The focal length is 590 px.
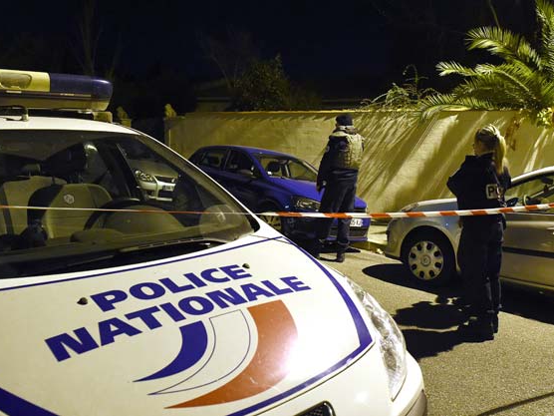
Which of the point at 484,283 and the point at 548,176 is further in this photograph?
the point at 548,176

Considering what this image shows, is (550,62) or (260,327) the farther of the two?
(550,62)

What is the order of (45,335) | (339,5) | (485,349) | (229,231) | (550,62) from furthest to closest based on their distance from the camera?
(339,5) → (550,62) → (485,349) → (229,231) → (45,335)

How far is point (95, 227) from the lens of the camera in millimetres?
2895

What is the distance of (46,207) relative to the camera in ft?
9.86

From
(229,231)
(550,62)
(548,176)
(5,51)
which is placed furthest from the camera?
(5,51)

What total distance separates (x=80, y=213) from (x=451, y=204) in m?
4.09

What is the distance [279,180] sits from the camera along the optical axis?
798cm

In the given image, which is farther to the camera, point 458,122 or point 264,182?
point 458,122

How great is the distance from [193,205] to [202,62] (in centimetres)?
2283

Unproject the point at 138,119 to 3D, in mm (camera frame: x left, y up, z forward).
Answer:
(5481, 3496, 23187)

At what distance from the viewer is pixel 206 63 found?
2481cm

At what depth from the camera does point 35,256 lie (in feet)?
7.90

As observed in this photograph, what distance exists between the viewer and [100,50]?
1059 inches

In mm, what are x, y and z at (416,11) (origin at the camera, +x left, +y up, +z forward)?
(-4032, 5656, 17090)

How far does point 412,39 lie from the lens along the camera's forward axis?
1754 cm

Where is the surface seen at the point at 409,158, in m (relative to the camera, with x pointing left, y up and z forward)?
(-2.23, 0.84, 10.03)

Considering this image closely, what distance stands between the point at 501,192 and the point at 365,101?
700cm

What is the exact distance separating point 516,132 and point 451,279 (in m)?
3.81

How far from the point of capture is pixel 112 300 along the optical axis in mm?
2101

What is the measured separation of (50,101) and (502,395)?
11.0 ft

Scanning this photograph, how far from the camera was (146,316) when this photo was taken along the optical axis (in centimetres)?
203

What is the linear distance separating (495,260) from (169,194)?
8.32 feet
